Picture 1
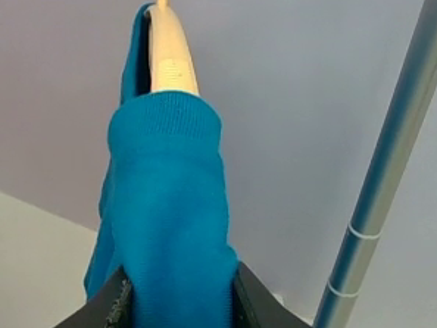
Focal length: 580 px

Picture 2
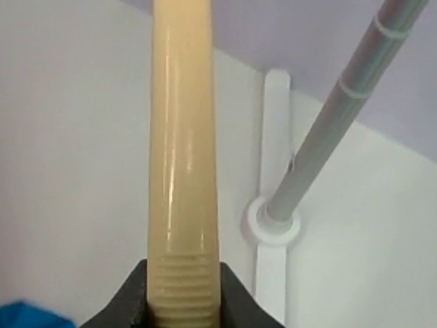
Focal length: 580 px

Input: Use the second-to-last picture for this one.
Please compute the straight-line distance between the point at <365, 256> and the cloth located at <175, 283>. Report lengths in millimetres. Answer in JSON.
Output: {"value_mm": 283}
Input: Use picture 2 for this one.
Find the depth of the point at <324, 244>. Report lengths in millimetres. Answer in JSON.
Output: {"value_mm": 599}
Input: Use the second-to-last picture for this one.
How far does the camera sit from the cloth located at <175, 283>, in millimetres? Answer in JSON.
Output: {"value_mm": 123}
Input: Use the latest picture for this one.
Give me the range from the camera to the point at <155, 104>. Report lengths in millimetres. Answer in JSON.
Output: {"value_mm": 116}
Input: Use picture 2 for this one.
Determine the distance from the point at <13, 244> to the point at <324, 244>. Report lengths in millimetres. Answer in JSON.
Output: {"value_mm": 311}
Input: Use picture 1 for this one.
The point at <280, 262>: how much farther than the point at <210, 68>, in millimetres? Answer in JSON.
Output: {"value_mm": 106}
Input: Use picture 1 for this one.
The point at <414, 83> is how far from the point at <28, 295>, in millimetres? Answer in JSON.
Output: {"value_mm": 527}
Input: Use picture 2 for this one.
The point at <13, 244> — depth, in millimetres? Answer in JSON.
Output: {"value_mm": 542}
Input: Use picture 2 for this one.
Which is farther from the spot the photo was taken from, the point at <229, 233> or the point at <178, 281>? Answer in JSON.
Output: {"value": "point at <229, 233>"}
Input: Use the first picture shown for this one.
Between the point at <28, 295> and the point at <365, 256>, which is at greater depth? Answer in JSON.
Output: {"value": "point at <28, 295>"}
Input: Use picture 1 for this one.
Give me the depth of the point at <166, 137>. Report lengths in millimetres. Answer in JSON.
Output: {"value_mm": 145}
